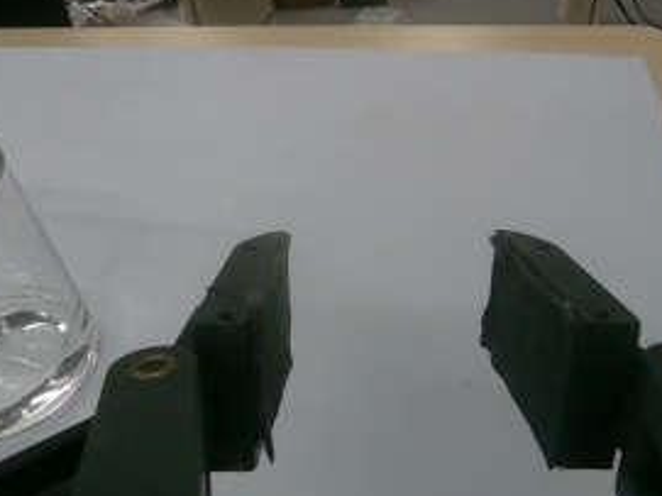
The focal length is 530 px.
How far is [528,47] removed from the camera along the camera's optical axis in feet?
1.290

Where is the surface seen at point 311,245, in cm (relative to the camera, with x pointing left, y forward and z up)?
(0.9, 24.1, 0.1)

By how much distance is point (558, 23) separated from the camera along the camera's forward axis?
1913 mm

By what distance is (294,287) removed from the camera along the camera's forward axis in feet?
0.735

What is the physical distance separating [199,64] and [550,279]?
36.0 cm

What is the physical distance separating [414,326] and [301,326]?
0.044 meters

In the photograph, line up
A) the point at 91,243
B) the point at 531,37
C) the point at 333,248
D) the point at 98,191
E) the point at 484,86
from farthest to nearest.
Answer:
the point at 531,37, the point at 484,86, the point at 98,191, the point at 91,243, the point at 333,248

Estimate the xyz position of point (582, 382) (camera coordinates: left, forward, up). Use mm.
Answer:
(-34, 71, -18)

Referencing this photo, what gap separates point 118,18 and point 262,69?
2208 mm

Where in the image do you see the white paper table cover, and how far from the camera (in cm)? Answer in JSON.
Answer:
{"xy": [377, 128], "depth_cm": 30.3}

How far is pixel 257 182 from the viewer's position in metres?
0.279

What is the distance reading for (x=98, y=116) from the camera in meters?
0.349

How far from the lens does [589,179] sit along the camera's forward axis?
0.252m

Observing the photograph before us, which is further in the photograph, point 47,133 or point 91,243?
point 47,133

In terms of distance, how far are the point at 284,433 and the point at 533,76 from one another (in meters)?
0.265

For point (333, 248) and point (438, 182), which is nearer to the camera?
point (333, 248)

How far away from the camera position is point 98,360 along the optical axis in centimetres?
20.8

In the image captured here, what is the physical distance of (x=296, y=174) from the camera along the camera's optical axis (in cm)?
28.0
